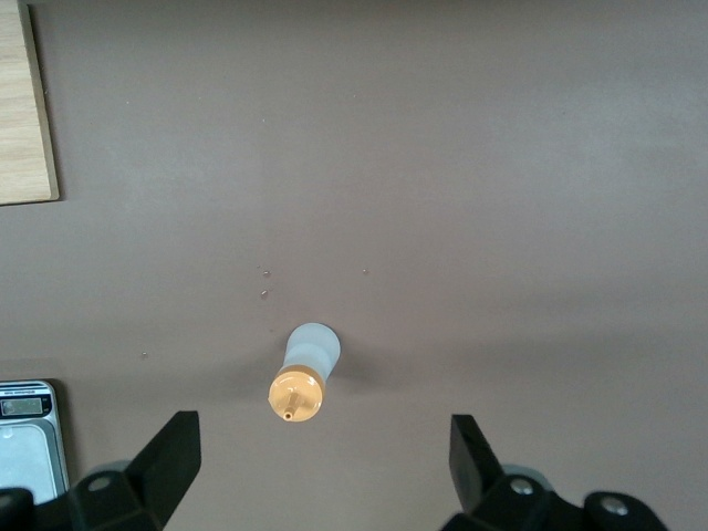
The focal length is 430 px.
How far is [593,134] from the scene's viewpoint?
1.760 feet

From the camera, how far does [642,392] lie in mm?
577

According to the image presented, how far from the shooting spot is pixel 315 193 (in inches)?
21.75

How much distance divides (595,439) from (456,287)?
29.3 cm

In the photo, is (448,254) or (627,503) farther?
(448,254)

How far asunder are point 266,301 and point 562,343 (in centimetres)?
40.1

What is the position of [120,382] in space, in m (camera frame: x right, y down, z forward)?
(-0.328, 0.160, 0.590)

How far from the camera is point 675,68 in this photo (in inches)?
20.67

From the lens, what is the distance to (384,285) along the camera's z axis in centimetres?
56.6

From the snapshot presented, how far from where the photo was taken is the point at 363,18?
525mm

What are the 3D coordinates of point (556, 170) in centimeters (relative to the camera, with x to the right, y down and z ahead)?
(25.5, -12.3, 54.3)

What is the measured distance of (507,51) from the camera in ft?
1.73

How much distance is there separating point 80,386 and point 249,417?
0.789 feet

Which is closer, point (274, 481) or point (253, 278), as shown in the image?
point (253, 278)

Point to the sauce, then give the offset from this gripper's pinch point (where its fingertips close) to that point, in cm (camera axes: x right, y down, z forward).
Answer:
[304,377], offset (-3.9, 4.7, 25.0)

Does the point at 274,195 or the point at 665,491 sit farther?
the point at 665,491

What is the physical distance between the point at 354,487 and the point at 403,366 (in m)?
0.19

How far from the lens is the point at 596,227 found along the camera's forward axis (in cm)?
55.1
